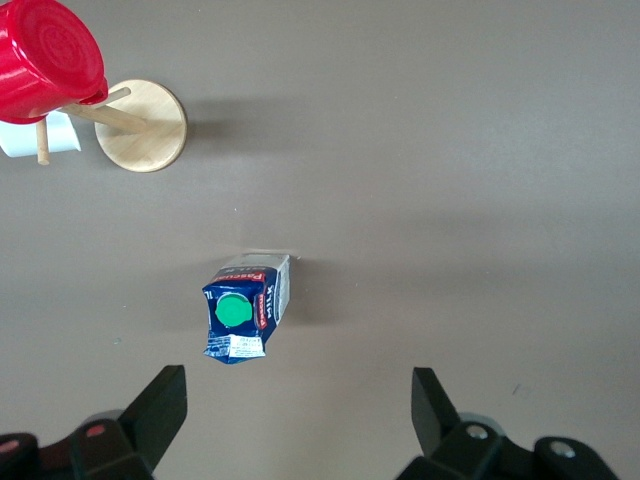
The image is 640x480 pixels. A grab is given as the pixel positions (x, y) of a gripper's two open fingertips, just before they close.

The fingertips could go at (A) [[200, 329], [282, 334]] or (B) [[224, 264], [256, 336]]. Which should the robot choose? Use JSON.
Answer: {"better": "A", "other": "finger_hits_object"}

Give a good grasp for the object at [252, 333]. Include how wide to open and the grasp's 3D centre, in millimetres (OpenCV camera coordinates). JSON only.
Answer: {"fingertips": [[200, 306], [281, 307]], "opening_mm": 86, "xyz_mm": [-88, 66, 411]}

